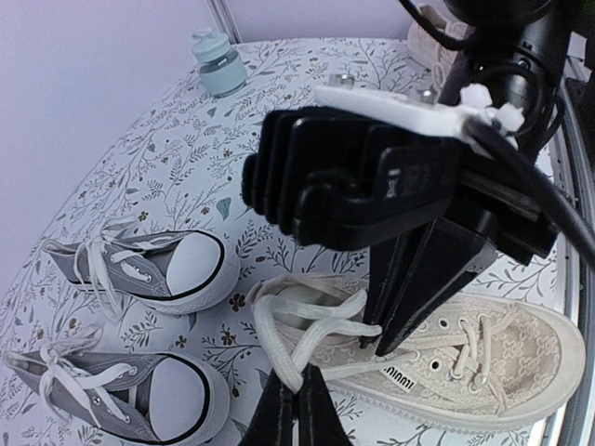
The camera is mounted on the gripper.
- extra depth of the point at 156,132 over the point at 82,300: 7.3 inches.
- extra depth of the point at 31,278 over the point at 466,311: 8.2 inches.
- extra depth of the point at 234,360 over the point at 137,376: 1.6 inches.
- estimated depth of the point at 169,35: 23.0 inches.
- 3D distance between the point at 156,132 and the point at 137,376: 17.1 inches.
